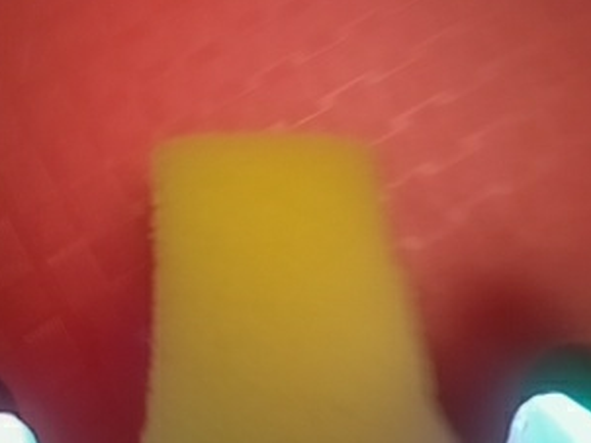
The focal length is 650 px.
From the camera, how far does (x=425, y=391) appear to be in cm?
10.2

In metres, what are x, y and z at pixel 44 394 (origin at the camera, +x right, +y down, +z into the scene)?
(-0.038, 0.026, 0.097)

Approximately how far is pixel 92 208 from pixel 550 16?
8.3 cm

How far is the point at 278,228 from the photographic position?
0.102 metres

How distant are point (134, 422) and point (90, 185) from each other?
0.121ft

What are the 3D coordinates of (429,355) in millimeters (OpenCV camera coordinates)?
(21, 21, 102)

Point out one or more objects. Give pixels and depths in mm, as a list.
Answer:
- green sponge (282,359): 100 mm

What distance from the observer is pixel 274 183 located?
10.3cm

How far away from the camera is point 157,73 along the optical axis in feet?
0.337

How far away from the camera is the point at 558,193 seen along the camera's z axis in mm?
106

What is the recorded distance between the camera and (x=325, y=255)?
4.03 inches

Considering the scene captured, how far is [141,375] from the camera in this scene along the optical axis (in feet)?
0.322

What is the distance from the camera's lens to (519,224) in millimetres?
105

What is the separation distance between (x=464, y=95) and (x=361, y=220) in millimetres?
27

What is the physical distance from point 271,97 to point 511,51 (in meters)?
0.041
